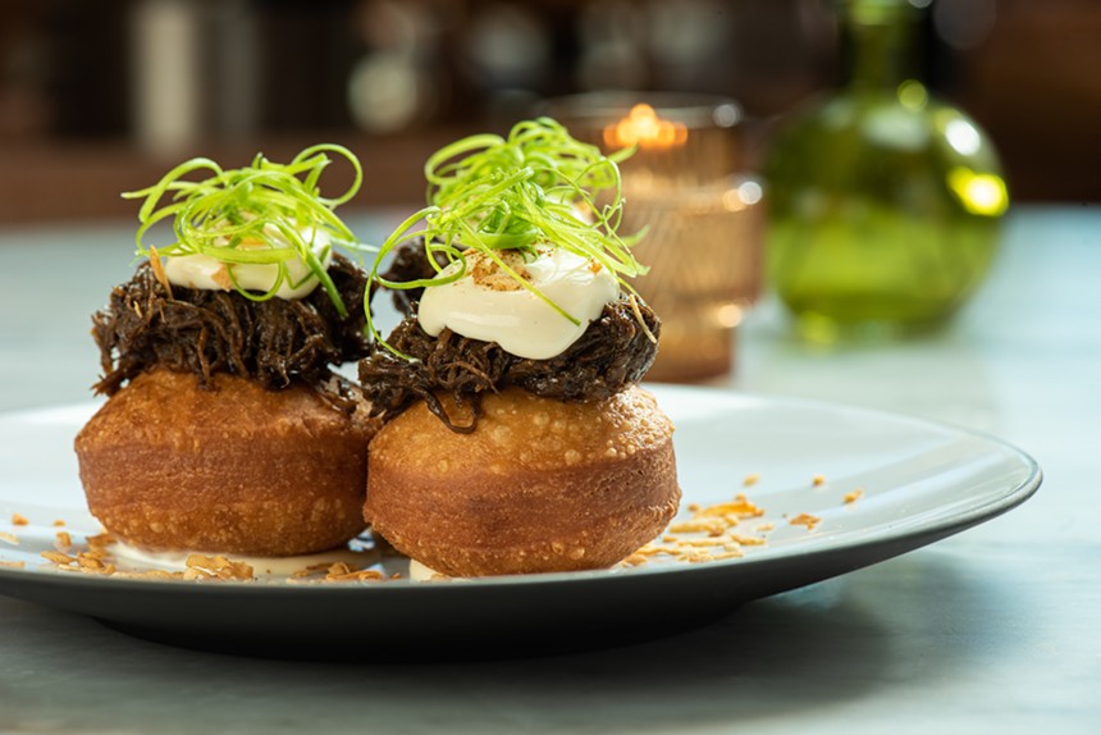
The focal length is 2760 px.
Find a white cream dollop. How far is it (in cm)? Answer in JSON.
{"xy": [517, 305], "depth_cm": 57.7}
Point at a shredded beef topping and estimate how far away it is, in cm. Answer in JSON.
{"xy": [498, 369], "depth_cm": 58.1}
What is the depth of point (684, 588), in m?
0.52
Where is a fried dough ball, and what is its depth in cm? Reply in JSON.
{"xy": [525, 484], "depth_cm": 57.7}
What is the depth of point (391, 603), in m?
0.51
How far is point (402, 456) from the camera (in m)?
0.59
